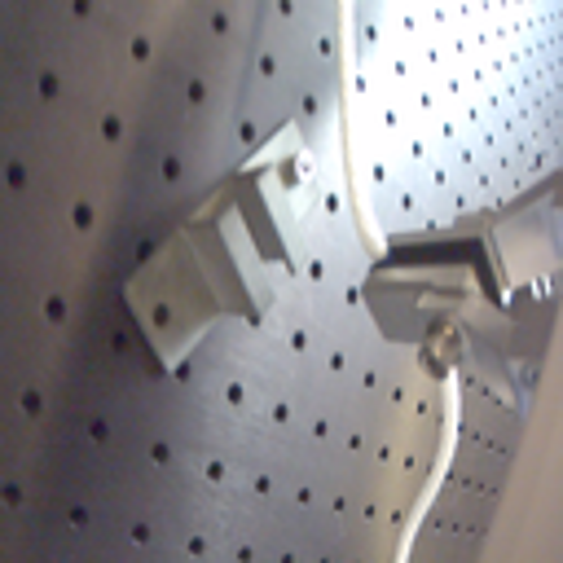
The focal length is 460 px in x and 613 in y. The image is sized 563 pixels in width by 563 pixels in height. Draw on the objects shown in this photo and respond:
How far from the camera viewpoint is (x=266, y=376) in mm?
187

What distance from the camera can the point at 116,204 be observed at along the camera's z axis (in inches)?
5.82

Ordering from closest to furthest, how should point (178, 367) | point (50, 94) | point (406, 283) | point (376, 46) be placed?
point (406, 283) → point (50, 94) → point (178, 367) → point (376, 46)

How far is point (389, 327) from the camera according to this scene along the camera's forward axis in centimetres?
13.8

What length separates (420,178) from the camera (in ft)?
0.81

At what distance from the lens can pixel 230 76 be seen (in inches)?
6.79

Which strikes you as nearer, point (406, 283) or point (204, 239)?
point (406, 283)

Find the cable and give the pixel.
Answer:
(345, 134)

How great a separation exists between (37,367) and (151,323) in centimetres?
4.1

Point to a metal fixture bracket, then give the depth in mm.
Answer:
[222,261], 150 mm

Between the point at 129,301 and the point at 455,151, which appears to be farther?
the point at 455,151

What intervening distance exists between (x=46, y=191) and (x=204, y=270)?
2.33 inches

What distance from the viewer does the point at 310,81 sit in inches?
7.74

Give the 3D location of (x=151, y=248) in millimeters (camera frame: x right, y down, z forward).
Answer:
(-47, -10, 159)

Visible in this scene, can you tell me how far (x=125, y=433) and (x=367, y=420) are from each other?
0.12 metres

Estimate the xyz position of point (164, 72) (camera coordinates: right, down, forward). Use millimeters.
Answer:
(-43, -57, 156)

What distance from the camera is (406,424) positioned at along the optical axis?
0.25 m

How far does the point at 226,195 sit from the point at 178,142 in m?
0.02

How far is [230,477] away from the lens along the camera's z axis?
0.584 feet
